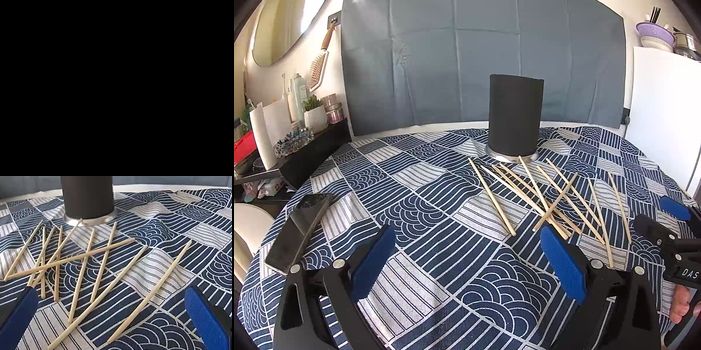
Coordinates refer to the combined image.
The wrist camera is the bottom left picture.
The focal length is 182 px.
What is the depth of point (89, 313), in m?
0.170
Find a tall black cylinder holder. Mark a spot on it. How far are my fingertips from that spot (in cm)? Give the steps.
Where the fingertips would meet: at (110, 286), depth ≈ 12.9 cm
Tall black cylinder holder: at (86, 178), depth ≈ 31.4 cm
Ahead = object depth - fingertip depth = 31.4 - 12.9 = 18.5 cm
Right of the fingertips ≈ -4.2 cm
Down from the fingertips ≈ -14.2 cm
Total distance = sqrt(ahead^2 + right^2 + down^2) = sqrt(18.5^2 + (-4.2)^2 + (-14.2)^2) = 23.7 cm
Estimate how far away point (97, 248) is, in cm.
27.6
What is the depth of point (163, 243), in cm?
26.4
